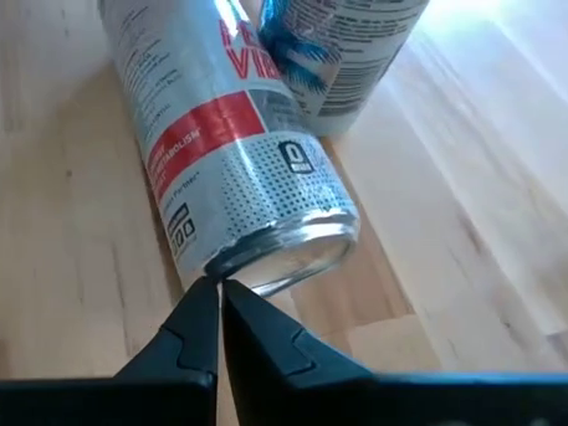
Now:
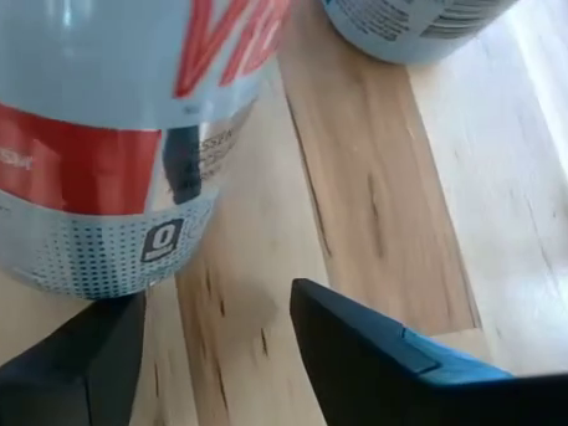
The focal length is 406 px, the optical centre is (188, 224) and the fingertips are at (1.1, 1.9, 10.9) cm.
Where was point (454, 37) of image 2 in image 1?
[343, 115]
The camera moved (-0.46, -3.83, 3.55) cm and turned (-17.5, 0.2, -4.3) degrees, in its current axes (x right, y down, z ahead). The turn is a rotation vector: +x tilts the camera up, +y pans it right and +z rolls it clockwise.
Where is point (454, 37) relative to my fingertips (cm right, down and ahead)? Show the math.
Match in image 1: (343, 115)
Lens distortion: small
Corrected for the turn = (343, 115) rotated by (17.5, -0.2, 4.3) degrees = (377, -20)
Shift in x = 377 - 454 = -77 px
Pixels from centre = 377 - 188 = 189 px
Depth = (focal length * move right - pixels from centre * move ahead) / shift = (406 * (-0.46) - 189 * 3.55) / (-77) = (-186.76 - 670.95) / (-77) = -857.71 / (-77) = 11.1 cm
Right of the camera ≈ 7.4 cm
Down from the camera ≈ -5.2 cm
Offset = (right, down, depth) - fingertips = (7.4, -5.2, 11.1) - (1.1, 1.9, 10.9) = (6.3, -7.1, 0.2) cm
If I closed now, would that point be between the fingertips? no
